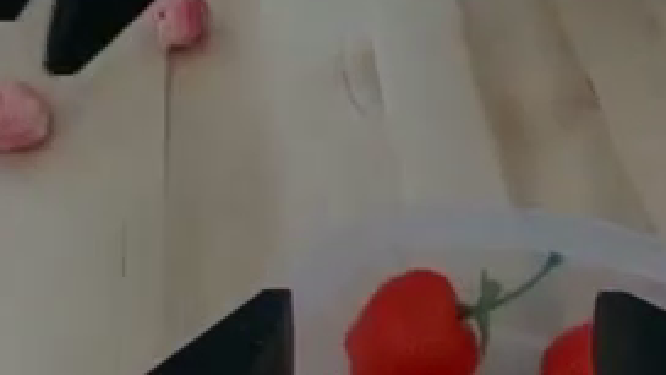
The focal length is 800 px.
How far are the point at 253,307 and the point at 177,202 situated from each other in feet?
0.73

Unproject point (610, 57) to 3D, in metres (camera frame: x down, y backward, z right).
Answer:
(-0.061, -0.365, 0.130)

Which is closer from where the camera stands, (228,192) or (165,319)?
(165,319)

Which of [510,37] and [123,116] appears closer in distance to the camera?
[123,116]

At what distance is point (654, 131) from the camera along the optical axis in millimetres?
337

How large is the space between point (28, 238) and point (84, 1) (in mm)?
120

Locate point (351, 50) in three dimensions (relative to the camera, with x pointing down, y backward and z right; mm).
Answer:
(-64, -371, 9)

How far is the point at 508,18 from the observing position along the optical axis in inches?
15.10

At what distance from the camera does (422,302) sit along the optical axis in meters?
0.24

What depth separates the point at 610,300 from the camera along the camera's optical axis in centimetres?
10.2

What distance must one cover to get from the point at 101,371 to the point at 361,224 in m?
0.11

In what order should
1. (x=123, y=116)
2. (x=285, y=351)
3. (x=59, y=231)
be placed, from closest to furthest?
(x=285, y=351)
(x=59, y=231)
(x=123, y=116)

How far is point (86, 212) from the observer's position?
0.31 metres

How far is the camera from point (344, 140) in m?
0.34

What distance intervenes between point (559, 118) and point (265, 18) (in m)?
0.15

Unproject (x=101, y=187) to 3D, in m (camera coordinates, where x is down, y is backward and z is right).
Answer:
(0.000, -0.322, -0.092)

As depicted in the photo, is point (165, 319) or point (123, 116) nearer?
point (165, 319)

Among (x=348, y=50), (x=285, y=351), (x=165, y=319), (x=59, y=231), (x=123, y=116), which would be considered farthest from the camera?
(x=348, y=50)

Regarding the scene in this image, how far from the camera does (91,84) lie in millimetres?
359

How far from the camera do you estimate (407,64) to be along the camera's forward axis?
0.36m

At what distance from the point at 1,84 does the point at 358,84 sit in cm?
15.2

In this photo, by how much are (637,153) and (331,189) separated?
0.13 m

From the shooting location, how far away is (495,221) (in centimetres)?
30.8
